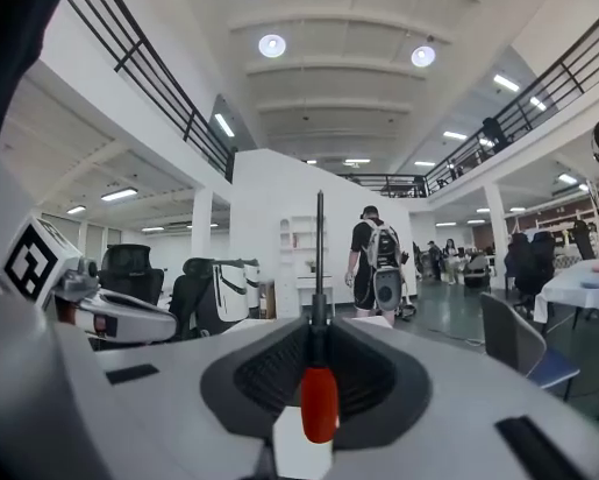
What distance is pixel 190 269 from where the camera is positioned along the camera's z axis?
4.433ft

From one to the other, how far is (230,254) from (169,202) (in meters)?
1.86

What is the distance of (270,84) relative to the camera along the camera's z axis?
427.3 cm

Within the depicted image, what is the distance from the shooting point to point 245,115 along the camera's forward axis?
4498 mm

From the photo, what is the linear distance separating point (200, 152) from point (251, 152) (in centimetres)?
123.8

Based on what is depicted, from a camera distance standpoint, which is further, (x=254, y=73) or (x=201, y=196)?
(x=254, y=73)

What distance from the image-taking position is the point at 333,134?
5963 millimetres

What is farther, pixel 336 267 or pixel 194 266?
pixel 336 267

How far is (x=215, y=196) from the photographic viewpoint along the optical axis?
3306 mm

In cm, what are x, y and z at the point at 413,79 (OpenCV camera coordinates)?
(335.8, -494.2, 345.4)

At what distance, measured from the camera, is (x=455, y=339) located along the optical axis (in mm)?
1364

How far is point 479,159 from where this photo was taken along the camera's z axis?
265.4cm

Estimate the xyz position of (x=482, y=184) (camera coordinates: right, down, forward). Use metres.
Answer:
(3.988, -1.188, 2.532)

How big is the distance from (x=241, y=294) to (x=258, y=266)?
3.292ft

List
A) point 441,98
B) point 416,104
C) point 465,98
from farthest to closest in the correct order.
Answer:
point 416,104, point 441,98, point 465,98

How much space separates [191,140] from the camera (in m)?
2.52

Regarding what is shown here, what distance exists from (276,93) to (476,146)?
237.12 inches

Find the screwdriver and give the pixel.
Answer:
(319, 403)

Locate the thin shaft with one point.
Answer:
(319, 246)
